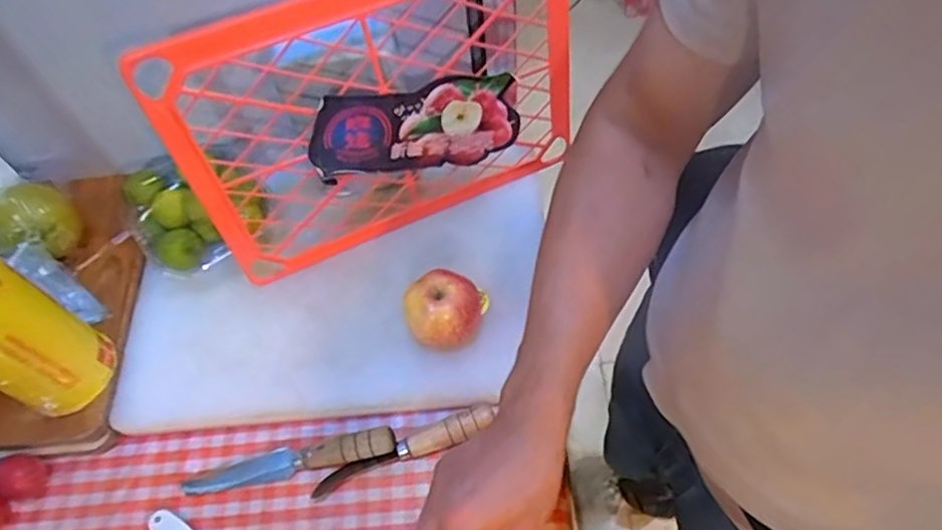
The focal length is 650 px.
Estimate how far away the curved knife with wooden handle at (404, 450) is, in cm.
59.4
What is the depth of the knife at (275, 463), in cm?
59.9
